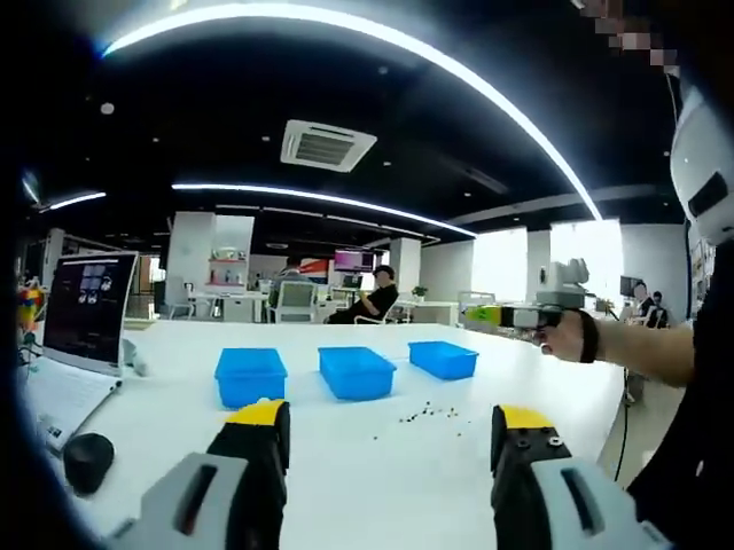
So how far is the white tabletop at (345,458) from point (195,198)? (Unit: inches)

201.2 inches

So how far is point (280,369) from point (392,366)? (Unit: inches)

8.2 inches

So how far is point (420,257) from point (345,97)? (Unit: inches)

155.5 inches

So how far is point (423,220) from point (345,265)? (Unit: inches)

72.7 inches

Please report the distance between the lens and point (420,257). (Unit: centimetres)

522.9 centimetres

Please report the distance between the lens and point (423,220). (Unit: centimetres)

441.0 centimetres

